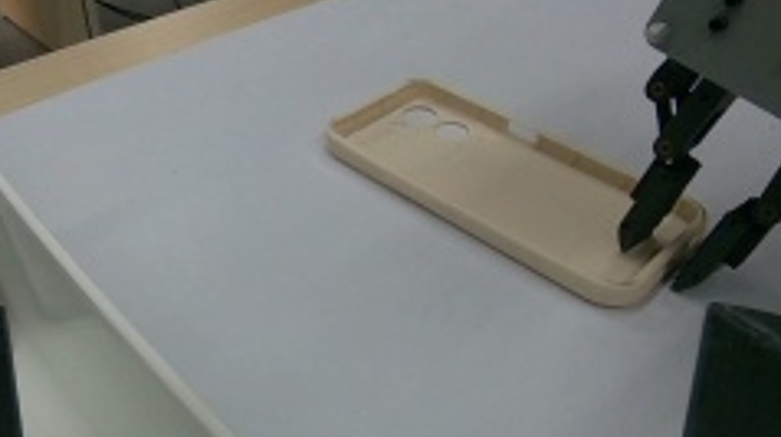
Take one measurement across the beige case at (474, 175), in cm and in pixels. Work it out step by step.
True size: about 17.0 cm
Edge pixels: (343, 116), (672, 265)
Size in the image = sqrt((672 - 343)^2 + (265 - 116)^2) = 361 px
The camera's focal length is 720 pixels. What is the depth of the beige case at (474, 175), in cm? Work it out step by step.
Distance = focal length * true size / size in the image = 720 * 17.0 / 361 = 33.9 cm
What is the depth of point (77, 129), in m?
0.381
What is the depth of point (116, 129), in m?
0.381
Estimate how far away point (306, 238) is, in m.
0.312
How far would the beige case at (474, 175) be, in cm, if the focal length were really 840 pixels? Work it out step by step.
Distance = focal length * true size / size in the image = 840 * 17.0 / 361 = 39.6 cm
